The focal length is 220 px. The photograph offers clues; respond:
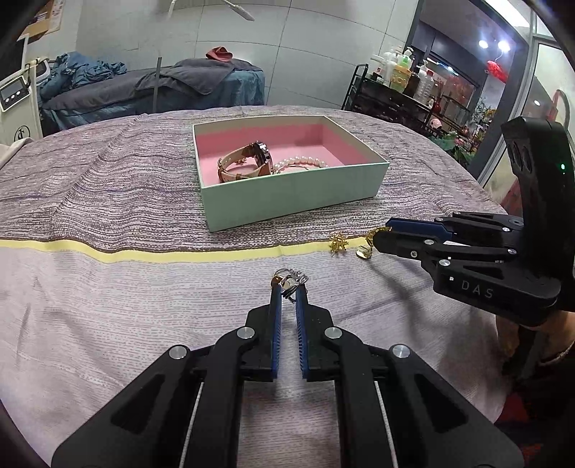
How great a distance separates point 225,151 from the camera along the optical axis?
0.912 ft

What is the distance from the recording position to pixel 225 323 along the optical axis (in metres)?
0.132

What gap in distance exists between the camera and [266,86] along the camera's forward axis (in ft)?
3.942

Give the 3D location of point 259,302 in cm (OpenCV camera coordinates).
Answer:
(-1.9, 4.9, 14.8)

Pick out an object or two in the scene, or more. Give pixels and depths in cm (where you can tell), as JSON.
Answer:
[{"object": "pearl bracelet", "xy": [302, 160]}, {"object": "gold ring", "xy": [363, 252]}, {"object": "tan-strap watch", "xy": [252, 162]}, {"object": "mint box", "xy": [295, 196], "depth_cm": 19.8}]

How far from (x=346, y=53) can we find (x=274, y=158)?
124.2 centimetres

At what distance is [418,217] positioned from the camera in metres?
0.236

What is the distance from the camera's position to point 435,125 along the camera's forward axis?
10.210ft

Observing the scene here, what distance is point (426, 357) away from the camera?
0.116 metres

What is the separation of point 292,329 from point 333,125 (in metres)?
0.273

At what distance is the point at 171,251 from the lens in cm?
16.3

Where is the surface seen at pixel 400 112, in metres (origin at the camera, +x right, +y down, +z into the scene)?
(0.489, -0.515, 0.761)

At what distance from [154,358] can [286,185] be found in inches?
6.35

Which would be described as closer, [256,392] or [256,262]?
[256,392]

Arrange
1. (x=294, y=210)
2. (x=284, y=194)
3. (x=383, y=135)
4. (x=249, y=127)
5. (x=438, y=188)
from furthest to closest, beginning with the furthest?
(x=383, y=135)
(x=438, y=188)
(x=249, y=127)
(x=294, y=210)
(x=284, y=194)

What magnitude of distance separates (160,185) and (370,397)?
0.838 feet

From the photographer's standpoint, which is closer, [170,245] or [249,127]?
[170,245]

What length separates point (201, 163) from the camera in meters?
0.258
